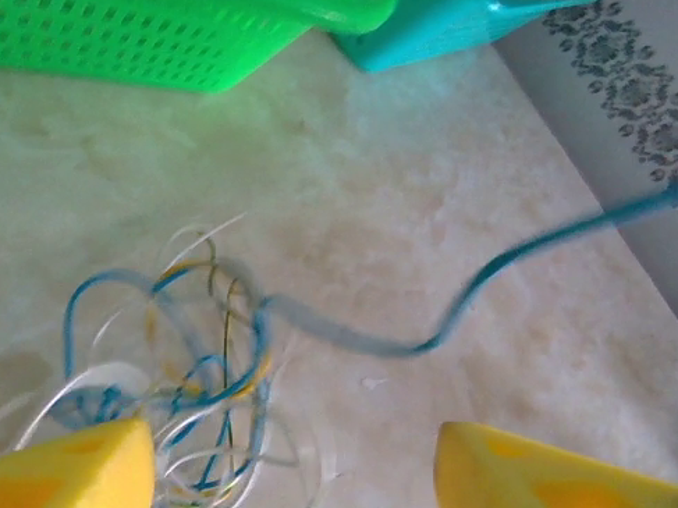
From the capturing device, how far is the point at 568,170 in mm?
584

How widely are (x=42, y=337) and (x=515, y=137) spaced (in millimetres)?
468

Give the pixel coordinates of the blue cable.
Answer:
(414, 350)

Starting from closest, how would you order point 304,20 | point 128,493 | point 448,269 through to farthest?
point 128,493, point 304,20, point 448,269

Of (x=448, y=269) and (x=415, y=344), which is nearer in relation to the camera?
(x=415, y=344)

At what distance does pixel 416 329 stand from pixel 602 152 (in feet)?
1.529

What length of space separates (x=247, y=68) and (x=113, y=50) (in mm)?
68

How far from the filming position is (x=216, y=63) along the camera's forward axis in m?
0.244

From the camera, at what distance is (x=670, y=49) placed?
59.7 cm

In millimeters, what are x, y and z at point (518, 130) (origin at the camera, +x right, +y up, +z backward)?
(174, 121, -547)

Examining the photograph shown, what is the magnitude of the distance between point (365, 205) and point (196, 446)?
0.587 ft

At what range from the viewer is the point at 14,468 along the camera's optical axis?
0.070 meters

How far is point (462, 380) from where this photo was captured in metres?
0.312

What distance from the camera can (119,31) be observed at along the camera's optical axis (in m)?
0.197

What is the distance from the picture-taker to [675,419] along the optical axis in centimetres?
46.8

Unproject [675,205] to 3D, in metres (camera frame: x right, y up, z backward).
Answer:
(0.367, 0.054, -0.628)

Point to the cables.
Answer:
(180,368)

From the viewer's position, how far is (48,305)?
0.595ft
